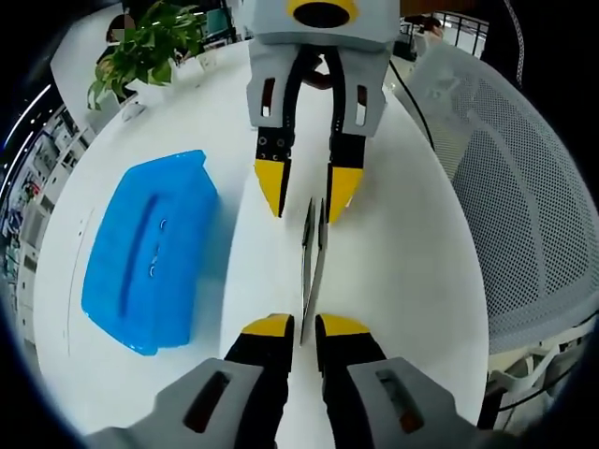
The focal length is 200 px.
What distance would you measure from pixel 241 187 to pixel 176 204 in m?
0.082

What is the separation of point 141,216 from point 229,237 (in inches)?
5.13

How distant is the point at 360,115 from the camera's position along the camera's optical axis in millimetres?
110

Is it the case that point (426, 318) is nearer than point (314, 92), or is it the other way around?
point (426, 318)

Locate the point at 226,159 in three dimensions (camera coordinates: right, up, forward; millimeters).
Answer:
(-93, 80, 218)

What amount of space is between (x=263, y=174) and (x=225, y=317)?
0.111 m

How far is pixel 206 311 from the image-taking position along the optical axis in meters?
0.134

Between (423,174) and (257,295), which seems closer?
(257,295)

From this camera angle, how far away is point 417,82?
242mm

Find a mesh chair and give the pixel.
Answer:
(486, 187)

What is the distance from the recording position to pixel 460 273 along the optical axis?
5.29 inches

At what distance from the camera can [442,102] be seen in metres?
0.215

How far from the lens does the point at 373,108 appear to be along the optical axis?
0.104 metres

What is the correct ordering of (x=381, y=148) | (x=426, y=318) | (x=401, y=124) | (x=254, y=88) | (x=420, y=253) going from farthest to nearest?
(x=401, y=124) > (x=381, y=148) > (x=420, y=253) > (x=426, y=318) > (x=254, y=88)

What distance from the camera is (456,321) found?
115mm

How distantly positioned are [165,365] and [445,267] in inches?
10.35

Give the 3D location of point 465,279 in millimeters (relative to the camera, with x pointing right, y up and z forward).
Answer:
(147, -49, 131)

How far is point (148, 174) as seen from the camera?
162 millimetres
